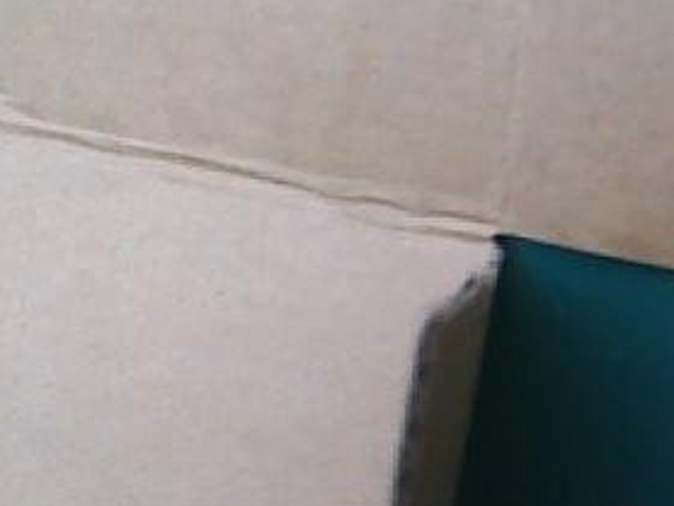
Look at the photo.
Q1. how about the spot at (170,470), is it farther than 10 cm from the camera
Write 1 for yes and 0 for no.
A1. 1

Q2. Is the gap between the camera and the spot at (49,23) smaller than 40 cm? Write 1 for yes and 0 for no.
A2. 1

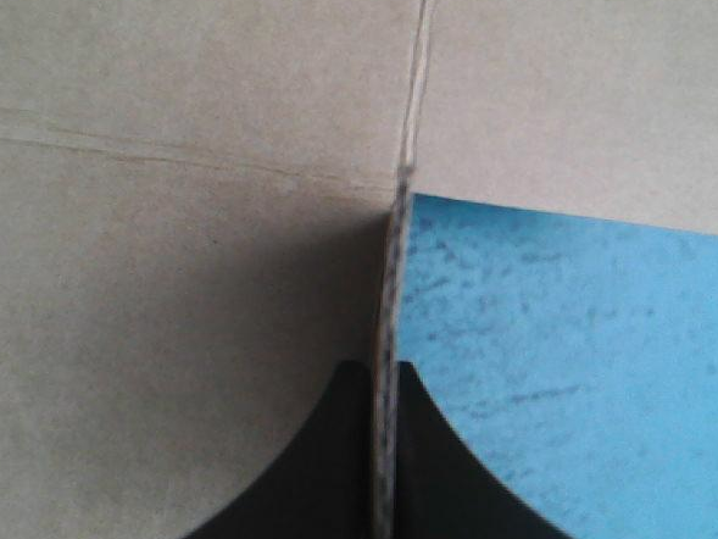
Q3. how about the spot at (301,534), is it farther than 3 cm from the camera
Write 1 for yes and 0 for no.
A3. 1

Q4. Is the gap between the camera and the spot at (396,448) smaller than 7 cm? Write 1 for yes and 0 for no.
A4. 0

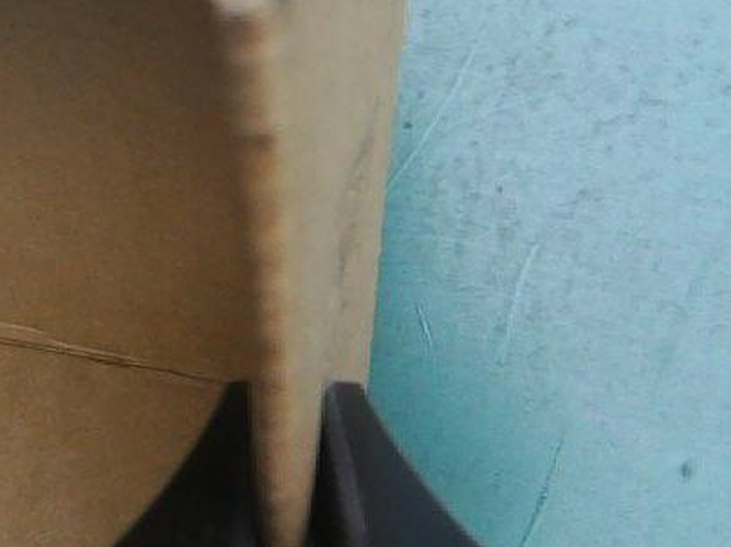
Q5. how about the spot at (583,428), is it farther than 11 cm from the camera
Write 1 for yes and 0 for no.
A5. 1

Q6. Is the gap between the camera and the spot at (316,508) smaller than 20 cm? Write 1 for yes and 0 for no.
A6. 1

